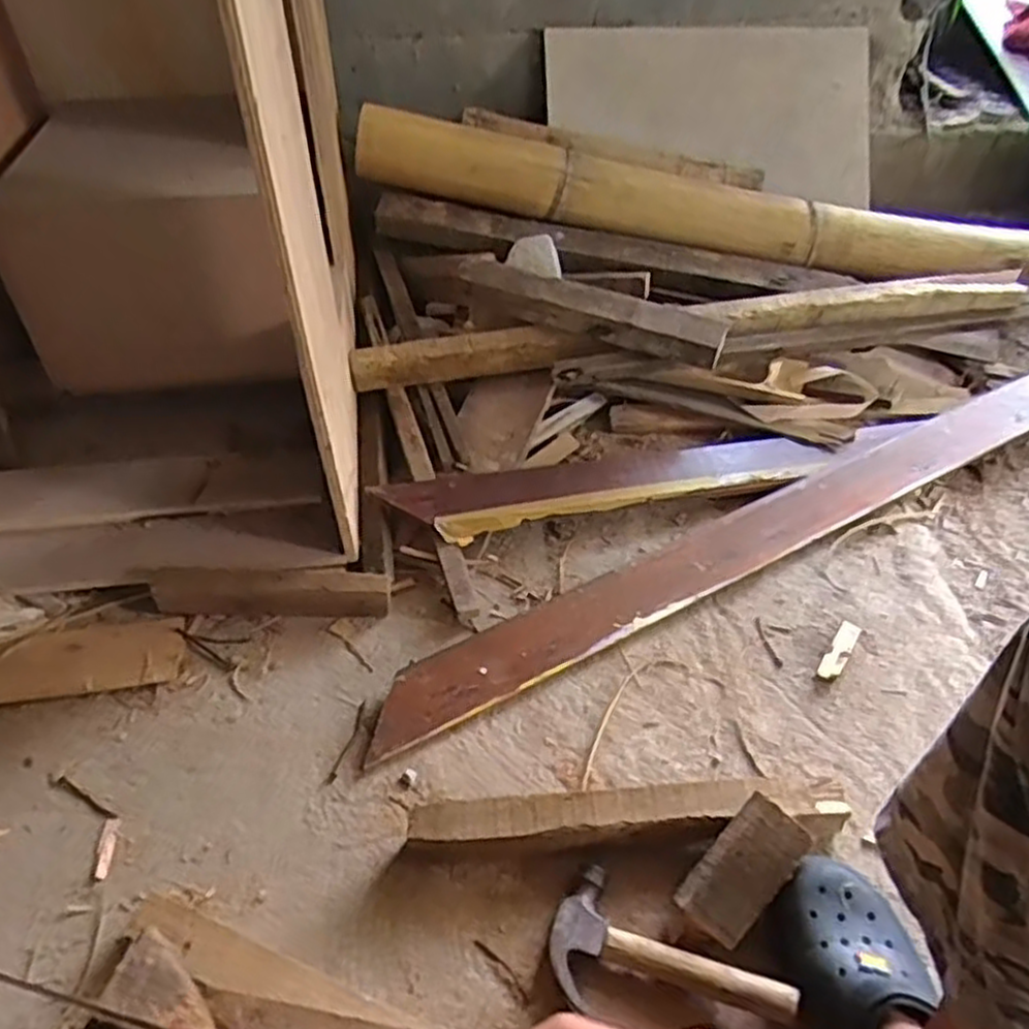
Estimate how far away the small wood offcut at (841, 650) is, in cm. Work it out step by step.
Opposite edges: (854, 624), (824, 681)
Physical span ≈ 7.8 cm
Apparent span = √((854 − 824)² + (681 − 624)²) = 64 px
Focal length ≈ 790 px
Distance = focal length × physical span / apparent span = 790 × 7.8 / 64 = 96.3 cm
